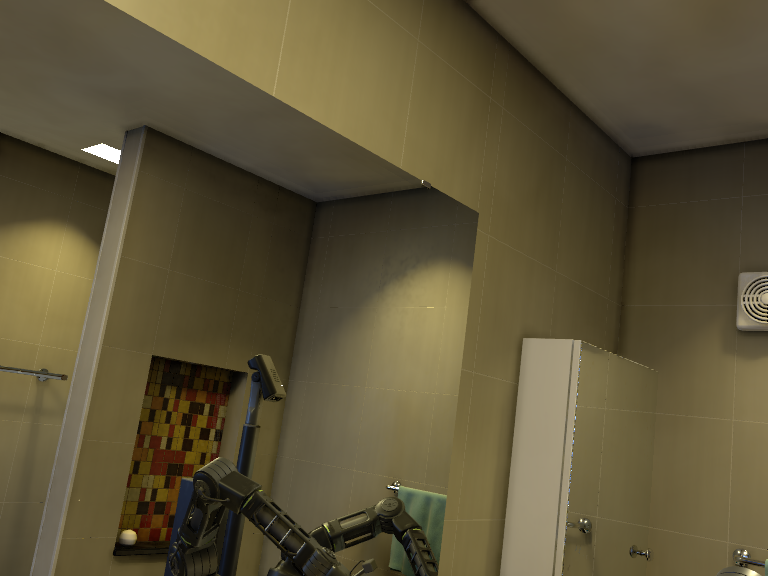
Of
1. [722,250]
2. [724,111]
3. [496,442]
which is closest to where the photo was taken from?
[496,442]

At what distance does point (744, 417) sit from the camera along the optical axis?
193.6 centimetres

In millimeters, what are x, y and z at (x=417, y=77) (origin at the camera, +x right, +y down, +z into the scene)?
(68, -429, 1476)

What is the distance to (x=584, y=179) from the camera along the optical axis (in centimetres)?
205.7

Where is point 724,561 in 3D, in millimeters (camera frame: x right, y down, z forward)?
(887, 712, 1887)

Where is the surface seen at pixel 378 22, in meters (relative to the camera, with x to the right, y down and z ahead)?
(-0.011, -0.508, 1.387)

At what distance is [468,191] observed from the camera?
63.31 inches

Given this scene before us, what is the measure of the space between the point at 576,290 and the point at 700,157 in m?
0.605

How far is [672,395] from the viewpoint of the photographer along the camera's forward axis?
2069 millimetres

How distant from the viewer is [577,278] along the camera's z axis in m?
2.009

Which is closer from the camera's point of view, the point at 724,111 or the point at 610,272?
the point at 724,111

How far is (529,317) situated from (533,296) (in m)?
0.057

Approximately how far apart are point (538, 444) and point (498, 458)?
0.098 metres

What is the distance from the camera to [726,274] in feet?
6.729

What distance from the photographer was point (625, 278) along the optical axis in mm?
2241

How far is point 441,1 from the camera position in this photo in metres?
1.546

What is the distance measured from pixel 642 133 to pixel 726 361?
69.9cm

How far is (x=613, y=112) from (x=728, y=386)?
820 millimetres

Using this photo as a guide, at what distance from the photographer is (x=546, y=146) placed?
74.37 inches

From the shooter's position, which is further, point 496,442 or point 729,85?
point 729,85

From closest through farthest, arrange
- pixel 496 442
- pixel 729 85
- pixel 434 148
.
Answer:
pixel 434 148
pixel 496 442
pixel 729 85

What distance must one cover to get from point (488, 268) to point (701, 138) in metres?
0.917

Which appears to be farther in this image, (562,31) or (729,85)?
(729,85)
